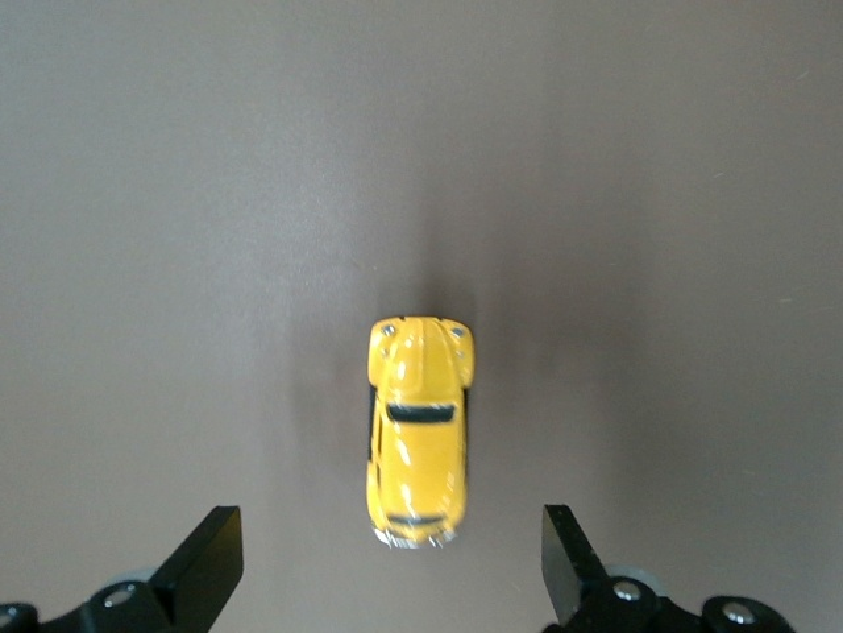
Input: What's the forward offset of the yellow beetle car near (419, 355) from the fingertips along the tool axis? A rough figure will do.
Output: approx. 0.06 meters
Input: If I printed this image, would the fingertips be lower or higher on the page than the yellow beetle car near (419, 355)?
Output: lower
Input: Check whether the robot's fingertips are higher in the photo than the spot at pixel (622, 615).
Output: yes
